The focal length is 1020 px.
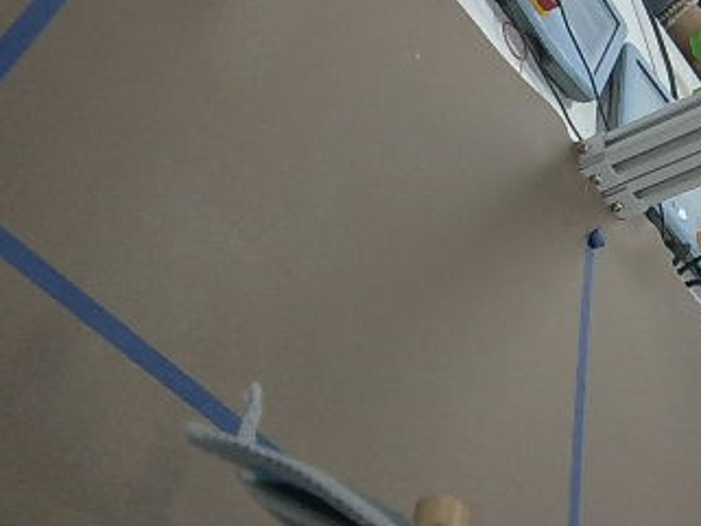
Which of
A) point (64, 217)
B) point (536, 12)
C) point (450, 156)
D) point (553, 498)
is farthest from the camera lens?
point (536, 12)

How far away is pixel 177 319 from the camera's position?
16.42 inches

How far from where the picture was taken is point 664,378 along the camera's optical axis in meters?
0.764

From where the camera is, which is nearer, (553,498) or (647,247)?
(553,498)

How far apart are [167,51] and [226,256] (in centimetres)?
9.9

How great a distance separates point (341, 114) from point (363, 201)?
5.1 cm

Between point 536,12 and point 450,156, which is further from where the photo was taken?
point 536,12

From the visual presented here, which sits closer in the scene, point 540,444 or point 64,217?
point 64,217

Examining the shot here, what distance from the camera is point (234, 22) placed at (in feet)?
1.666

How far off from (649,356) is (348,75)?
0.341m

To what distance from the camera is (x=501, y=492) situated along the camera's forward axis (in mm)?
549

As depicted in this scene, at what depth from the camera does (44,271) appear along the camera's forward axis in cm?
37.7

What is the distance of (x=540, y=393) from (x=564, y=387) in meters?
0.034

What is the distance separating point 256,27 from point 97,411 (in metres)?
0.232

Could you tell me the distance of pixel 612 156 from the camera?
29.50 inches

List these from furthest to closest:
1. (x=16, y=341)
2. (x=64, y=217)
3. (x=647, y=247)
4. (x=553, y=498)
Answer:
(x=647, y=247), (x=553, y=498), (x=64, y=217), (x=16, y=341)

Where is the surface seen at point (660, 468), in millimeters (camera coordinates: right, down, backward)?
(215, 142, -706)

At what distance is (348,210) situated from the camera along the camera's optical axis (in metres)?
0.529

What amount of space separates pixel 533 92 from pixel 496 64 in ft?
0.145

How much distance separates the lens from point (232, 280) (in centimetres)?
44.8

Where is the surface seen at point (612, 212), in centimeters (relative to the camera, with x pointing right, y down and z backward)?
(20.7, -3.9, -78.9)

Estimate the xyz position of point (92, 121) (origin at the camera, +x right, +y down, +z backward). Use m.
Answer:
(-0.104, -0.058, -0.417)

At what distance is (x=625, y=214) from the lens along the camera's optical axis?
786 millimetres
